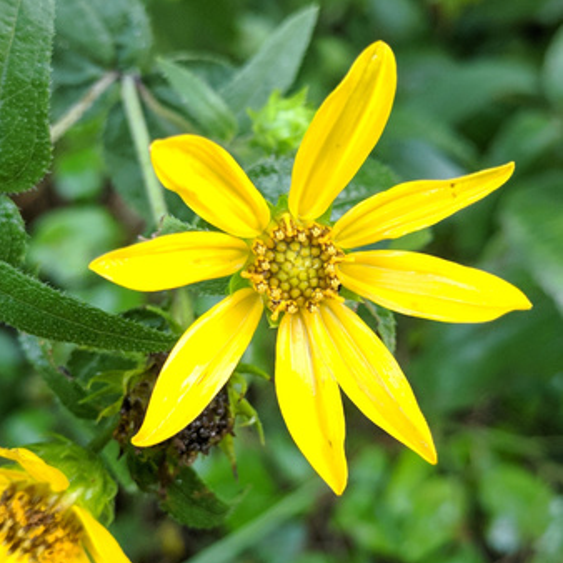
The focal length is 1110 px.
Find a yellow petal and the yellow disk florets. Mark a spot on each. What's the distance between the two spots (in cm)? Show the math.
Yellow petal: at (428, 287), depth ≈ 13.8 cm
Yellow disk florets: at (295, 265), depth ≈ 14.5 cm
Gap across the image ≈ 1.6 cm
Depth gap = 14.5 - 13.8 = 0.7 cm
Distance = √(gap across the image² + depth gap²) = √(1.6² + 0.7²) = 1.7 cm
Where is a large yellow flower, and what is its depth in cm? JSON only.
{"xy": [310, 275], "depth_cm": 14.6}
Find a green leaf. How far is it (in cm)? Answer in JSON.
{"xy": [5, 64], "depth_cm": 13.9}
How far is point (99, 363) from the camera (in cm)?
14.9
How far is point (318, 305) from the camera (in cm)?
15.1
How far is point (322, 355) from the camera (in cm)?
14.7
